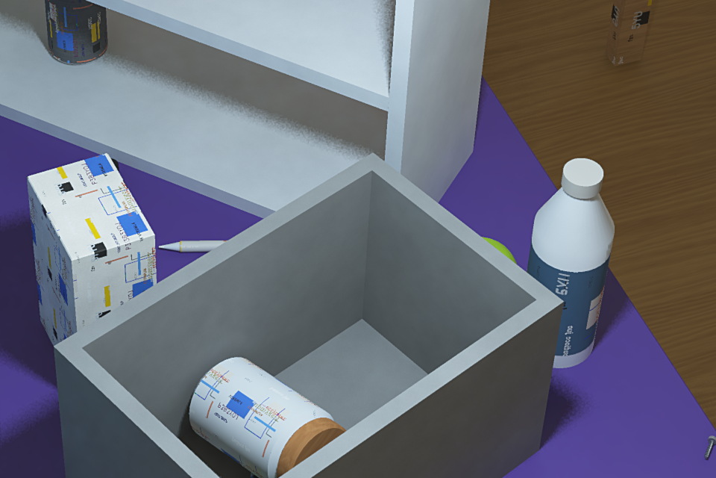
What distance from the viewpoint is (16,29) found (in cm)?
191.7

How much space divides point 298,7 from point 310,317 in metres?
0.25

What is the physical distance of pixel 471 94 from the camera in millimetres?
1781

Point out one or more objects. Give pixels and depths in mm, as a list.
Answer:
- bottle (574, 256): 1589 mm

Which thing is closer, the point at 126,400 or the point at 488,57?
the point at 126,400

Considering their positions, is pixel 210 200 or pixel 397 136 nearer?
pixel 397 136

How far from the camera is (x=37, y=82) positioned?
1868 mm

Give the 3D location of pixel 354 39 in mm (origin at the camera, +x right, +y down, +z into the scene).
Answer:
(-3, -158, 1667)

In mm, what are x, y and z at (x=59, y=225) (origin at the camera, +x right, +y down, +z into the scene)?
(-218, -10, 1541)

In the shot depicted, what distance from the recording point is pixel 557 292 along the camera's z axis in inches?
63.76

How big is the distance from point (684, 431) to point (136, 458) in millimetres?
455

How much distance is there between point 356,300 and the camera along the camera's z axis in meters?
1.68

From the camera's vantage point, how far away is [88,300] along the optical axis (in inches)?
61.26

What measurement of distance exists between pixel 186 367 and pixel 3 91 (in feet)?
1.37

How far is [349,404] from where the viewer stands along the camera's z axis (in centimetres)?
164.2

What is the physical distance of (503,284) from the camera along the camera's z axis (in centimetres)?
152.4

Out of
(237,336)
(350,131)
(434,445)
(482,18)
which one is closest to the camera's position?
(434,445)

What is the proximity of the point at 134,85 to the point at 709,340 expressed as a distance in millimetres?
1163
